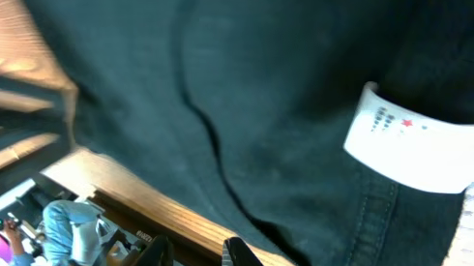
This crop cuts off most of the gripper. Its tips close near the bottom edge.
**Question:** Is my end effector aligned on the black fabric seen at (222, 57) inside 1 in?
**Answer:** No.

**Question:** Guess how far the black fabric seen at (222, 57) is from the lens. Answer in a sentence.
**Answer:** I'd estimate 5.9 in.

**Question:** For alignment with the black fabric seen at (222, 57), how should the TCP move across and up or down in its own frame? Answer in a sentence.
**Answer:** Shift 0.5 in to the right and 1.7 in up.

